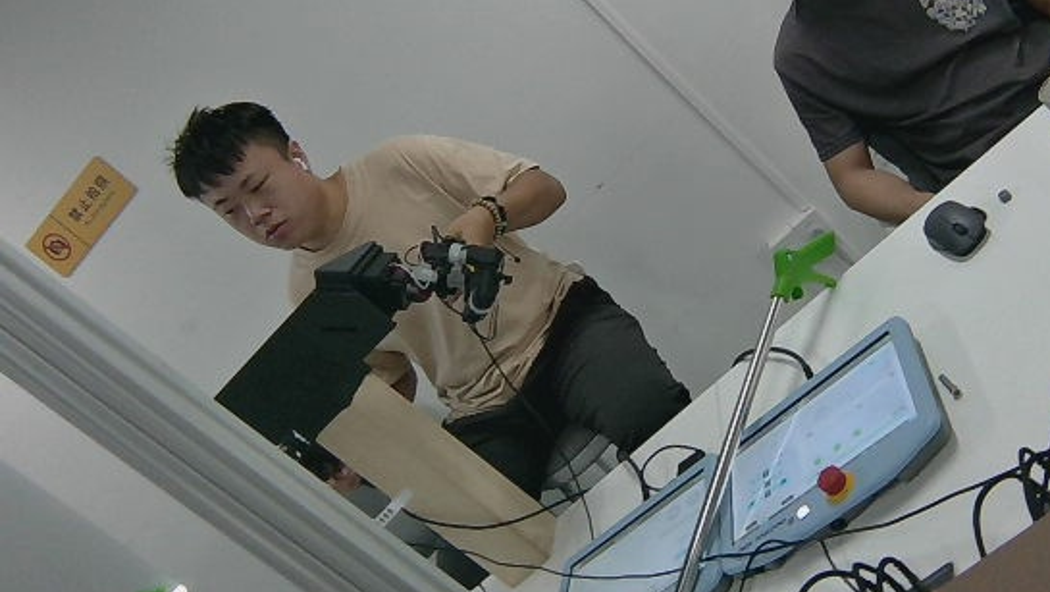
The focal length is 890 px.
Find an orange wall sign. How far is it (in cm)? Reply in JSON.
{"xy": [101, 191], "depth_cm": 260.7}
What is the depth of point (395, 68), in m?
2.443
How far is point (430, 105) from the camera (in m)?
2.476
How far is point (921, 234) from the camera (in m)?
1.198
